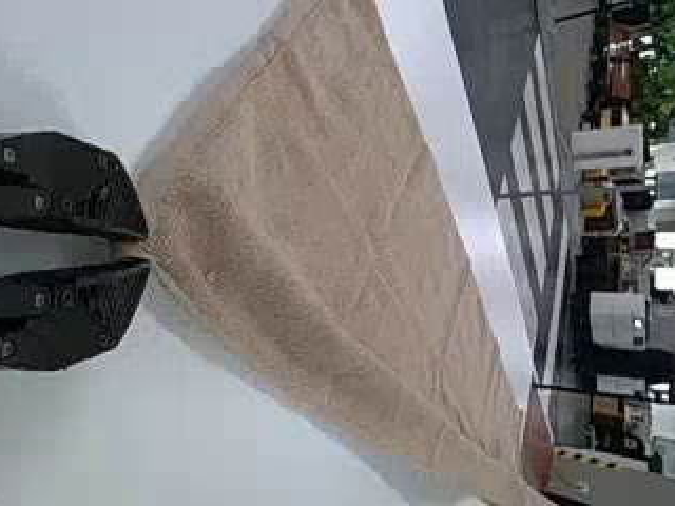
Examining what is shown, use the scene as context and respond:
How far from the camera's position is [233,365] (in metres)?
0.290

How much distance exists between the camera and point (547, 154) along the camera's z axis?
6350 mm

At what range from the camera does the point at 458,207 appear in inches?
23.90

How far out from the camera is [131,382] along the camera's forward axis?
0.773ft

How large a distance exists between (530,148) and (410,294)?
5560 millimetres

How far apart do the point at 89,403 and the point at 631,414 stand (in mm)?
12402

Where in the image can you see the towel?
(306, 243)

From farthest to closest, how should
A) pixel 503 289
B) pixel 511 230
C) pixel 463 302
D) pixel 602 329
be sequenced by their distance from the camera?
pixel 602 329, pixel 511 230, pixel 503 289, pixel 463 302

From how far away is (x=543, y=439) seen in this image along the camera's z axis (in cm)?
600.8

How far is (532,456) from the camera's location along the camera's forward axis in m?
5.361

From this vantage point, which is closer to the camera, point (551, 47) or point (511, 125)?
point (511, 125)

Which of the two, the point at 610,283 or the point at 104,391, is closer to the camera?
the point at 104,391

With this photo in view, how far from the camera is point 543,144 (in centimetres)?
615.3

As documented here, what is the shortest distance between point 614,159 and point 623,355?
3689mm

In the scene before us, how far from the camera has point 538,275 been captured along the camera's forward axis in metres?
5.841

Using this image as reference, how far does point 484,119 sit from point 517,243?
5.144 ft

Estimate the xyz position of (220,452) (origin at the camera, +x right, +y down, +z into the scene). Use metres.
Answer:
(-0.075, 0.127, 0.286)

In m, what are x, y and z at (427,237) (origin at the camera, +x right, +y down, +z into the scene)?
(0.093, -0.017, 0.494)
